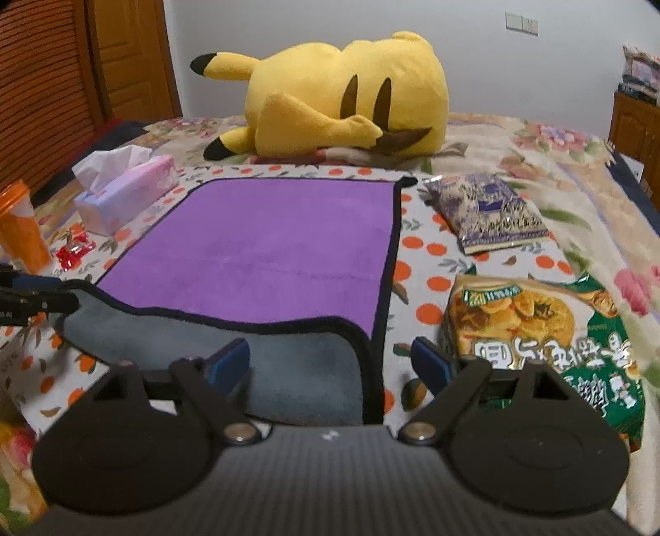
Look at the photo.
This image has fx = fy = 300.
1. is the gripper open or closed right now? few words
Open, jaws apart
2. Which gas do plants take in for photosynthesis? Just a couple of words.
Carbon dioxide
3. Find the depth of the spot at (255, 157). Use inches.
21.9 inches.
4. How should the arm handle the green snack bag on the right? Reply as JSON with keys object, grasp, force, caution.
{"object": "green snack bag", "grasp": "pinch a sealed edge or corner", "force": "light", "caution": "don't squeeze the middle, the contents may crush or the bag may burst"}
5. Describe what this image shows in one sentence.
A black gripper faces a bed with a floral cover, where a purple and grey cloth with black edging, two snack bags, a tissue box, an orange container and a big yellow plush toy are laid out.
